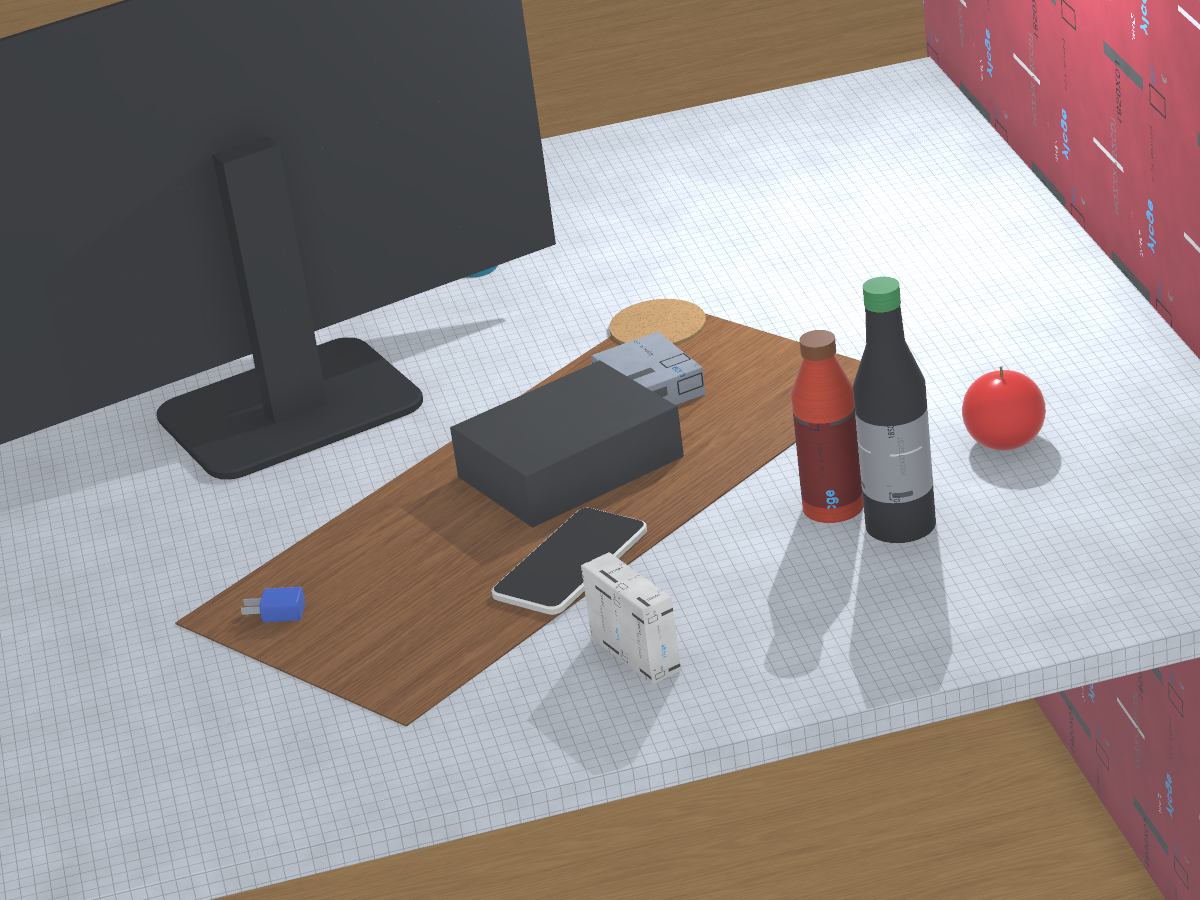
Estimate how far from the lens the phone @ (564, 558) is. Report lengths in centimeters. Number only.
266
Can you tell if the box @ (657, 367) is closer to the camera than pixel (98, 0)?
Yes
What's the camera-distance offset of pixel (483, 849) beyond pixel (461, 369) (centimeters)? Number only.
54
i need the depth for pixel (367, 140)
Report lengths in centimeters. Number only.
288
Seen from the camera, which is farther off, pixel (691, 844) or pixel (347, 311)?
pixel (691, 844)
